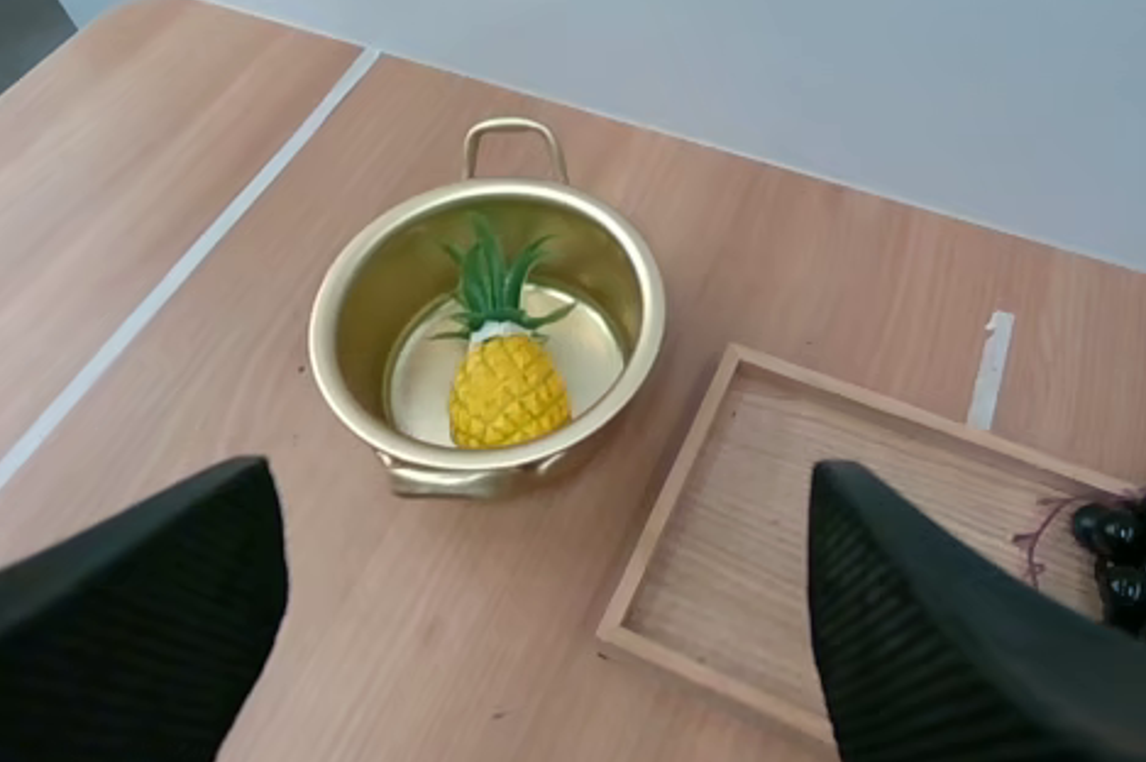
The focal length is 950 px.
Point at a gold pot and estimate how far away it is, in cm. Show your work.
Position in the image: (382, 306)
Opposite edges: (366, 442), (615, 210)
Span in pixels = √((615 − 366)² + (442 − 210)²) = 340 px
Actual span ≈ 16.2 cm
Depth = focal length × actual span / span in pixels = 950 × 16.2 / 340 = 45.3 cm
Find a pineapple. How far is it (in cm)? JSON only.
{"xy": [507, 399], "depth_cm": 43.0}
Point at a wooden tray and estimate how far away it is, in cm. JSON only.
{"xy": [707, 606], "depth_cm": 41.8}
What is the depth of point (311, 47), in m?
0.676
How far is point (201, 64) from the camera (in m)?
0.669
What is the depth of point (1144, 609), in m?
0.371
